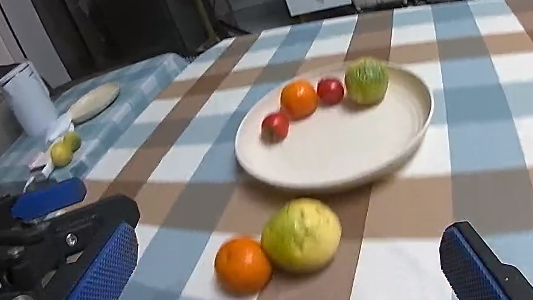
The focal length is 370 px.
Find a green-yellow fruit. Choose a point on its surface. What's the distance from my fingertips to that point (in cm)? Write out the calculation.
Where the fingertips would meet: pixel (291, 226), depth ≈ 12.9 cm
Green-yellow fruit: pixel (366, 78), depth ≈ 36.3 cm
Forward = object depth - fingertip depth = 36.3 - 12.9 = 23.4 cm
Right of the fingertips ≈ 7.7 cm
Down from the fingertips ≈ -8.3 cm
Straight-line distance = sqrt(forward^2 + right^2 + down^2) = sqrt(23.4^2 + 7.7^2 + (-8.3)^2) = 26.0 cm
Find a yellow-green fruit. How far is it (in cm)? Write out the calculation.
Pixel: (300, 238)
Edge pixels: (275, 264), (330, 209)
Size in pixels = sqrt((330 - 275)^2 + (264 - 209)^2) = 78 px
Actual size ≈ 5.2 cm
Distance from the camera = focal length * actual size / size in pixels = 370 * 5.2 / 78 = 24.7 cm
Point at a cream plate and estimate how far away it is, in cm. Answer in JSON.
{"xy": [347, 145], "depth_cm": 34.4}
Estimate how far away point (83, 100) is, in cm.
102.3
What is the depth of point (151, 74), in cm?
103.4
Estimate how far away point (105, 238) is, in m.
0.09
